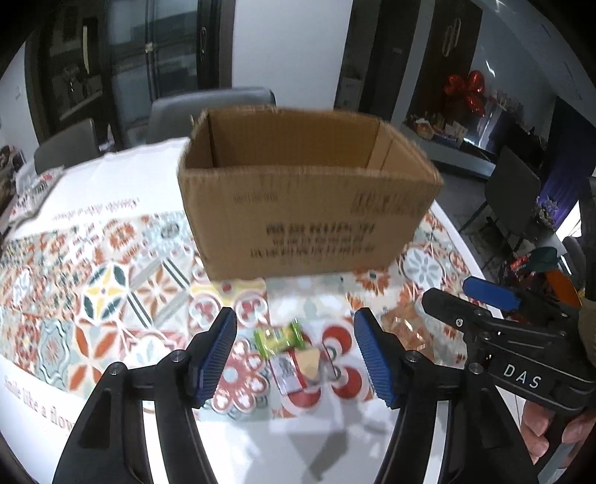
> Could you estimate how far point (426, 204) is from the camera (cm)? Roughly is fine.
19 cm
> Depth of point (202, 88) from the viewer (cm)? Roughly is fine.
98 cm
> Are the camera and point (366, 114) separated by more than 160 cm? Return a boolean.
true
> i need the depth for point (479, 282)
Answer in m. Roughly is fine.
0.14 m
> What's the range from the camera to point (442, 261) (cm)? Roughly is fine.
31 cm
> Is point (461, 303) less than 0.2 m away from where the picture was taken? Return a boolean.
true
